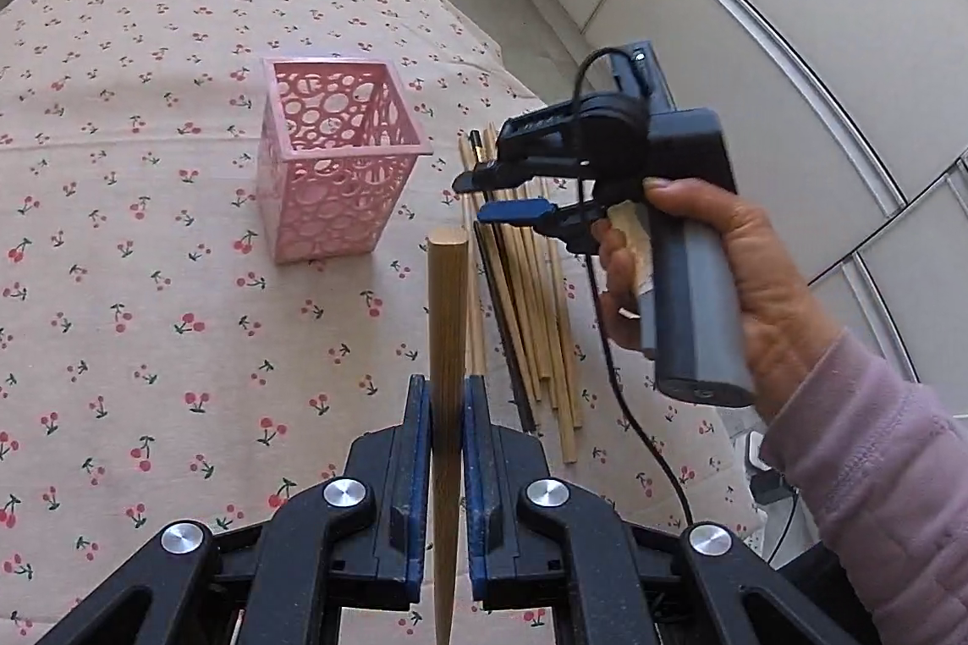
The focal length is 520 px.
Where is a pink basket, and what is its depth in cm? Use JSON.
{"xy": [325, 171], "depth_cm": 24.4}
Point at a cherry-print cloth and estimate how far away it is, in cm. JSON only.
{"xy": [80, 355], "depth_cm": 22.6}
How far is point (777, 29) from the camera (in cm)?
65.5
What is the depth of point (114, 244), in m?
0.267
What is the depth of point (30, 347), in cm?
21.4
